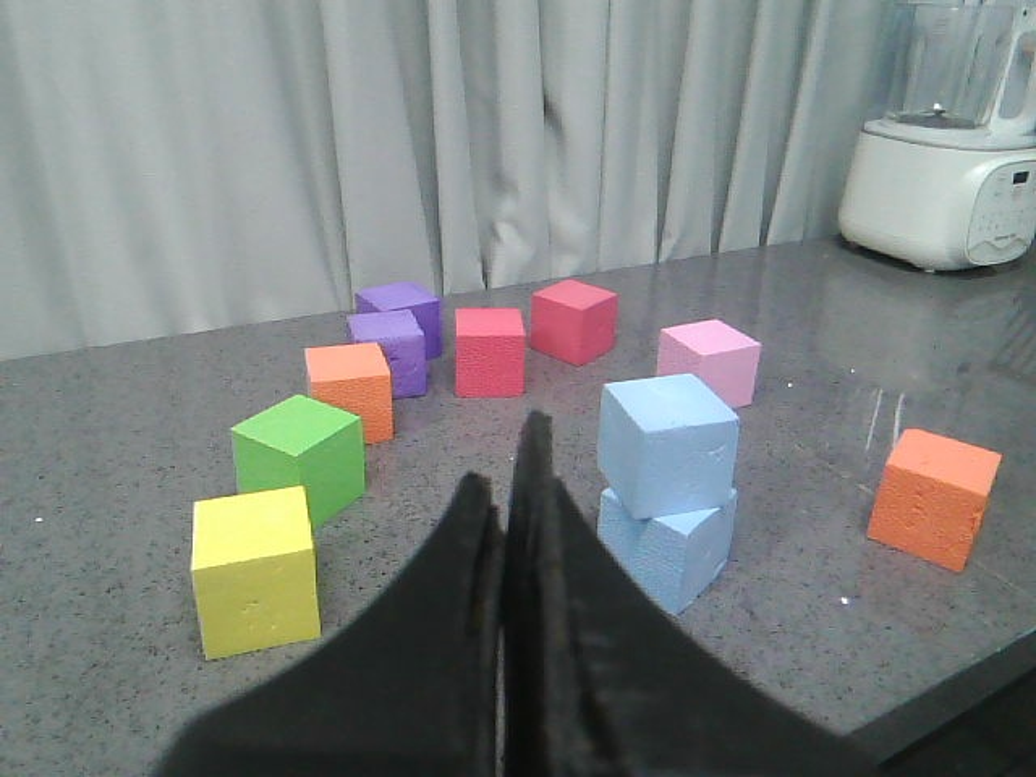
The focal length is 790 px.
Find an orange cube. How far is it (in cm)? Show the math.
Pixel: (936, 481)
Endpoints: (913, 554), (952, 439)
Span in the image = sqrt((952 - 913)^2 + (554 - 439)^2) = 121 px
Real span ≈ 8.2 cm
Depth = focal length * real span / span in the image = 790 * 8.2 / 121 = 53.5 cm
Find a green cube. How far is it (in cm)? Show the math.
Pixel: (303, 441)
Endpoints: (238, 424), (364, 486)
Span in the image = sqrt((364 - 238)^2 + (486 - 424)^2) = 140 px
Real span ≈ 9.6 cm
Depth = focal length * real span / span in the image = 790 * 9.6 / 140 = 54.2 cm
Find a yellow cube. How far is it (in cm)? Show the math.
Pixel: (253, 557)
Endpoints: (242, 494), (266, 646)
Span in the image = sqrt((266 - 242)^2 + (646 - 494)^2) = 154 px
Real span ≈ 8.4 cm
Depth = focal length * real span / span in the image = 790 * 8.4 / 154 = 43.1 cm
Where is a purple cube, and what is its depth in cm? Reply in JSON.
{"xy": [405, 295], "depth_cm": 76.0}
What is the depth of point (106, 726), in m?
0.389
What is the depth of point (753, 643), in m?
0.449
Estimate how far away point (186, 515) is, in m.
0.540
